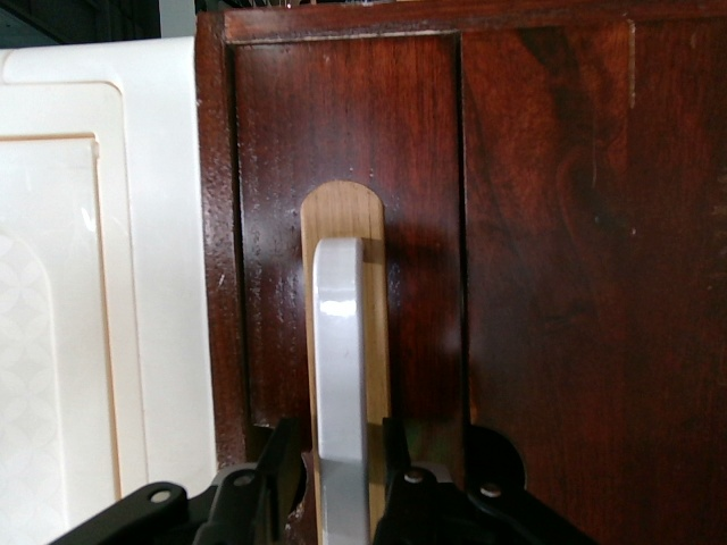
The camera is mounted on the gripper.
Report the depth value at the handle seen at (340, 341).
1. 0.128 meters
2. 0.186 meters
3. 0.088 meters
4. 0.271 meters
1
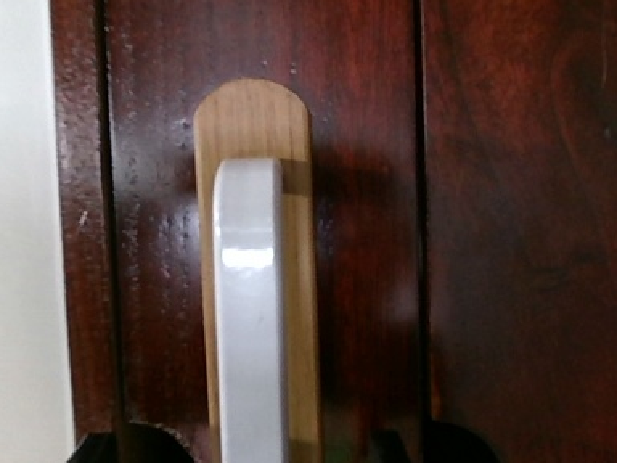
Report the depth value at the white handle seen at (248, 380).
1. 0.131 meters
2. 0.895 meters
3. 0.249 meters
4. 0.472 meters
1
